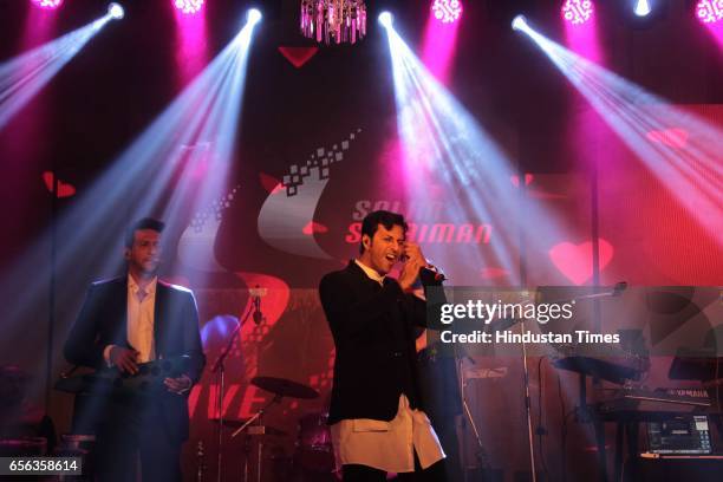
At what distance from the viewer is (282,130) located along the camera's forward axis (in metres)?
8.23

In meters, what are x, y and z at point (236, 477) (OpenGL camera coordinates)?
(-1.13, -2.14, -7.67)

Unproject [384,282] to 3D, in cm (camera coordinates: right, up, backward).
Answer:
(10, -18, -355)

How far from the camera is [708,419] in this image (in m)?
5.89

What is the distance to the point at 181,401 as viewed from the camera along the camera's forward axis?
16.3 feet

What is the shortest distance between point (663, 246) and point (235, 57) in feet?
14.9

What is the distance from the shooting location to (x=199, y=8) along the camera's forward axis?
8.21m

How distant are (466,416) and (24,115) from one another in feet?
16.5

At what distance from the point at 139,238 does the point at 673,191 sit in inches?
208

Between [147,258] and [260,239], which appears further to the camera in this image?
[260,239]

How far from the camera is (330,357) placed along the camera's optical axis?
26.3 feet

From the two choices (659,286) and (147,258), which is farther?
(659,286)

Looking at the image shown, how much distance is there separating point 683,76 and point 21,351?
6.80 meters

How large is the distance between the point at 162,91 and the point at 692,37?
5210 millimetres

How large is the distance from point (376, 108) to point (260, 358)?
266 cm

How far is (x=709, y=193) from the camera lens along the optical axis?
8219mm

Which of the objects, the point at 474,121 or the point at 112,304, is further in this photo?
the point at 474,121

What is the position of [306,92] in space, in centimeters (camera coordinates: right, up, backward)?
(-54, 145, -832)

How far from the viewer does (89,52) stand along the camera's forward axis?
817 cm

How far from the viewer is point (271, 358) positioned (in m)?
7.98

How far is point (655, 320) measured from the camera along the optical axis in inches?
313
